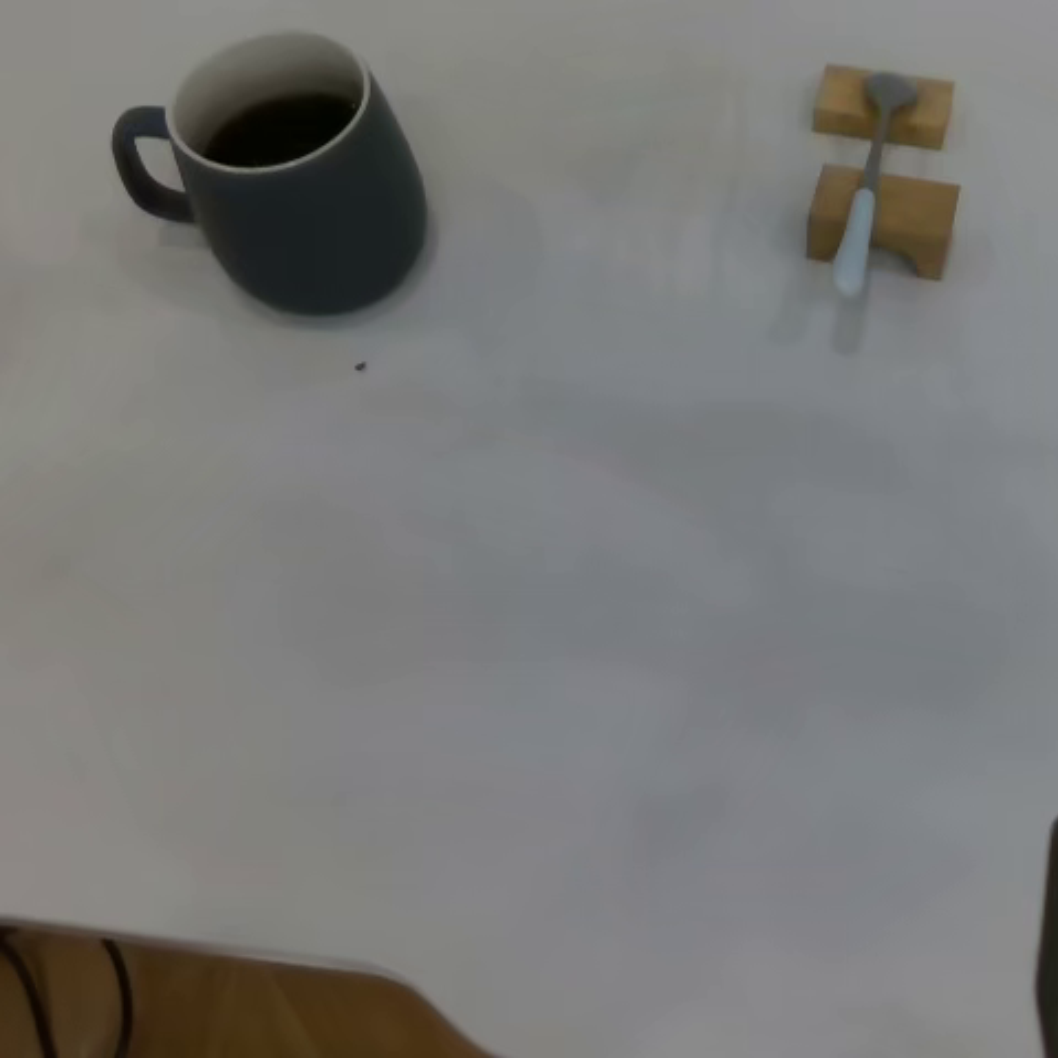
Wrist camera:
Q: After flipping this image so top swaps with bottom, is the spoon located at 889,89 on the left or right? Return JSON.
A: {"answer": "right"}
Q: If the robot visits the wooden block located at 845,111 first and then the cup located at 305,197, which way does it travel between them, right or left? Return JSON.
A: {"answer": "left"}
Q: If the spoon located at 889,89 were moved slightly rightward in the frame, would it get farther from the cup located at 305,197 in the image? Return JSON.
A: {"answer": "yes"}
